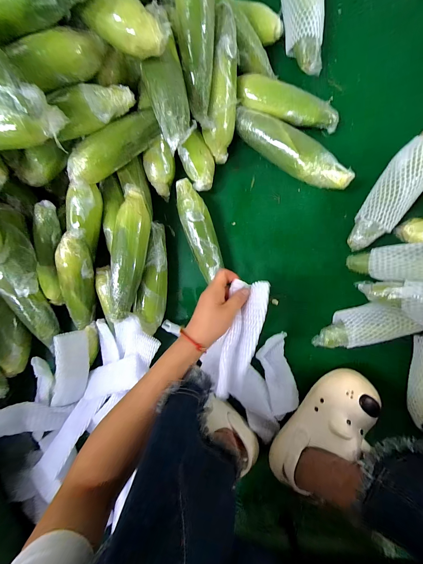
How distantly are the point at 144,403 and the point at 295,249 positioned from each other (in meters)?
0.412

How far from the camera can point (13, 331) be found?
0.528 m

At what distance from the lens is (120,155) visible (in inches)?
17.28

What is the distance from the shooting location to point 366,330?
45.3 centimetres

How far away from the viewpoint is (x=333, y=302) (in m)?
0.525

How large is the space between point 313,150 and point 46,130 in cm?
43.9

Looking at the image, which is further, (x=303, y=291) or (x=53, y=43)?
(x=303, y=291)

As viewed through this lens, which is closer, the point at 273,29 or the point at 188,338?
the point at 188,338

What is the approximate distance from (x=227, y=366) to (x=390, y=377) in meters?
0.377

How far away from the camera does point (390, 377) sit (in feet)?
1.635

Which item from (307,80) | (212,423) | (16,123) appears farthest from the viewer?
(307,80)

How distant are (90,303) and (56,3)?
46.3 centimetres

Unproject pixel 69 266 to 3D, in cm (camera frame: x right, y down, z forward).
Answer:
(-27.7, -3.1, 47.2)

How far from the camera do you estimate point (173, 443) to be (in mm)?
325

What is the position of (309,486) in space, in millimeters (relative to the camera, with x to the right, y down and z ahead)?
(172, 358, 423)

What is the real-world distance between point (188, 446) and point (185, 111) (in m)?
0.506

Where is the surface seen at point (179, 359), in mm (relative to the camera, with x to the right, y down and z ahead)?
(-45, 109, 341)

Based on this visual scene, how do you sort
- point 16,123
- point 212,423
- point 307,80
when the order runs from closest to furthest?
point 16,123
point 212,423
point 307,80

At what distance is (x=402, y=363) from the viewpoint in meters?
0.493

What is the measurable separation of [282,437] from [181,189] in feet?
1.775

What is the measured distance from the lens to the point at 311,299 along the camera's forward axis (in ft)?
1.739

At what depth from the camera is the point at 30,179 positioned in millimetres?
479

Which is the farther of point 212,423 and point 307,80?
point 307,80
